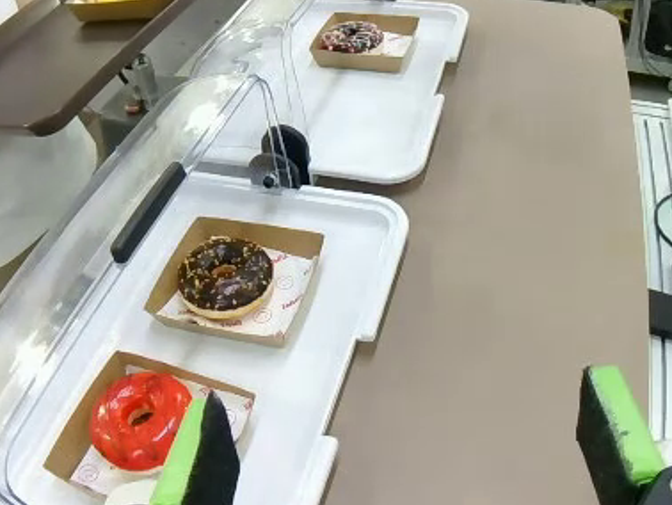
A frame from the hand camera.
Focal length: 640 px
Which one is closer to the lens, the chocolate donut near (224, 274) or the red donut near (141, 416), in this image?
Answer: The red donut
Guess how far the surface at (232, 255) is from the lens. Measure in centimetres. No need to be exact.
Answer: 62 centimeters
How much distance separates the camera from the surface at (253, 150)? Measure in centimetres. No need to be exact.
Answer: 78 centimeters
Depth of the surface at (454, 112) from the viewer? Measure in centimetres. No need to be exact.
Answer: 86 centimeters
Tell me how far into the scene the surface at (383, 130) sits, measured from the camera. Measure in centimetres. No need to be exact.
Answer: 80 centimeters
